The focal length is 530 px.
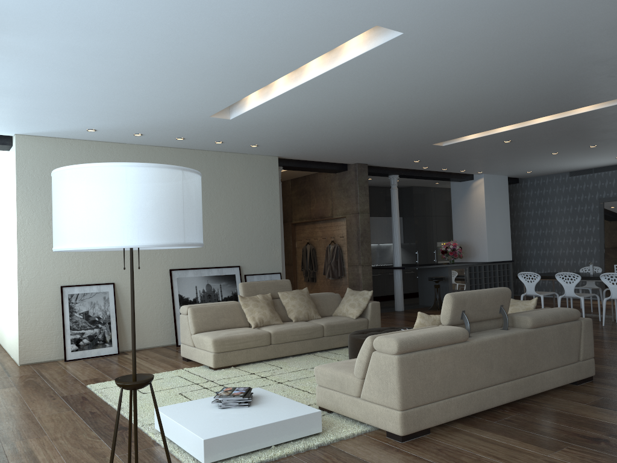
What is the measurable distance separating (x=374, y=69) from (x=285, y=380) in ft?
10.4

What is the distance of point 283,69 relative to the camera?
489 centimetres

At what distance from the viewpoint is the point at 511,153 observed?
388 inches

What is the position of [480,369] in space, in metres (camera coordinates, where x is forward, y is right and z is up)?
(4.09, 1.32, -1.05)

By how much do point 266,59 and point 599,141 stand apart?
22.4 feet

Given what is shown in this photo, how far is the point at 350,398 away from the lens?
4031 millimetres

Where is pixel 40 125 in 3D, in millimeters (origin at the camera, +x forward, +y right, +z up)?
(6592, -3304, 1305)

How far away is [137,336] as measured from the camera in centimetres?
772

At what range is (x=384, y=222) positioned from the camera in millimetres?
14267

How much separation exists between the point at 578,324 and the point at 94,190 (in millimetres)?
4433

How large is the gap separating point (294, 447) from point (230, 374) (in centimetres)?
238

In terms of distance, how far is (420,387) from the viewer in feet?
12.2

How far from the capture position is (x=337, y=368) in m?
4.22

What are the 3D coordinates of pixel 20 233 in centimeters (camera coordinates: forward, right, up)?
(694, -374, -3)

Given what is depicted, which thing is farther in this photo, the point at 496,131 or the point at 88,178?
the point at 496,131

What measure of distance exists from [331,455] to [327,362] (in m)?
2.82

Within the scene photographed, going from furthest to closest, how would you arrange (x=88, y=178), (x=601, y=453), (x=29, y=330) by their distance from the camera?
(x=29, y=330)
(x=601, y=453)
(x=88, y=178)

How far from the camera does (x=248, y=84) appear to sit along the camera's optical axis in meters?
5.31

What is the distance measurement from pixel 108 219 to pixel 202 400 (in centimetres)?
234

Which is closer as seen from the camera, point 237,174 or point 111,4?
point 111,4

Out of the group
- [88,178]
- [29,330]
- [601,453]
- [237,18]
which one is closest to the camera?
[88,178]

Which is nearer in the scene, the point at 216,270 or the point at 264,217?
the point at 216,270

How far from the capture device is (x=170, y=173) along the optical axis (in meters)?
2.41
